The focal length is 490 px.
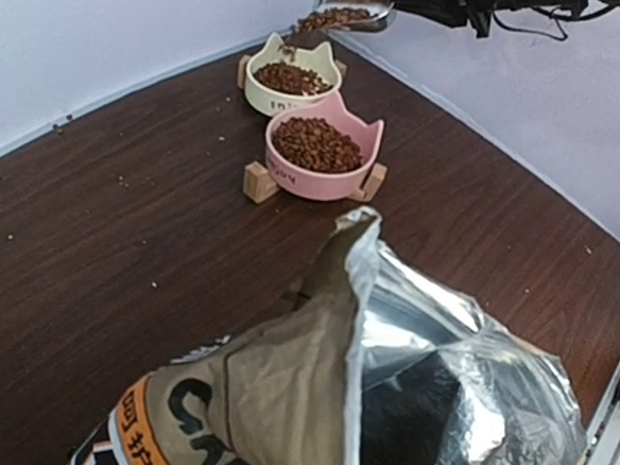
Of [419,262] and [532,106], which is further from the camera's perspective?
[532,106]

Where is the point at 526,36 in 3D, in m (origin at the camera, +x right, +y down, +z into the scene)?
(0.313, -0.295, 0.630)

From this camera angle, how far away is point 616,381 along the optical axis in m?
0.454

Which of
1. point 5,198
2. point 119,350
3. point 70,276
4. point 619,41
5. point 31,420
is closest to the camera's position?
point 31,420

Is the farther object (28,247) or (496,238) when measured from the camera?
(496,238)

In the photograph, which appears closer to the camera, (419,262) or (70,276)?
(70,276)

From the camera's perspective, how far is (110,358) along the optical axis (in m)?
0.398

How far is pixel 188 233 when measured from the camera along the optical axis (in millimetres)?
499

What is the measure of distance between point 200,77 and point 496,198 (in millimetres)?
454

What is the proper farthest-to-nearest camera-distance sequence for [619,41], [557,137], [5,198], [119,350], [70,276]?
[557,137] → [619,41] → [5,198] → [70,276] → [119,350]

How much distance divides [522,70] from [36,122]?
70.0cm

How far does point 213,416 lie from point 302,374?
27 millimetres

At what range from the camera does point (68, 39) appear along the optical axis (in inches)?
21.44

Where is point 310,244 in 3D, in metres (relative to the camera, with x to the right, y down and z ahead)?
(0.000, 0.013, 0.512)

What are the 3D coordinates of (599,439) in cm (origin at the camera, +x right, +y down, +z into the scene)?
(29.6, 21.2, 40.6)

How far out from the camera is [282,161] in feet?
1.669

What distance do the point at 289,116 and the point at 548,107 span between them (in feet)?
1.298

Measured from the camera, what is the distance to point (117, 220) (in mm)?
496

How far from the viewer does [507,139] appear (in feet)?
2.416

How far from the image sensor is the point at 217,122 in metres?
0.621

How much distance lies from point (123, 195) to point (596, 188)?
0.666 metres

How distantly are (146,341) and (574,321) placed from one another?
1.521ft

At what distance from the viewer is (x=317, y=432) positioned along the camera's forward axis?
8.2 cm
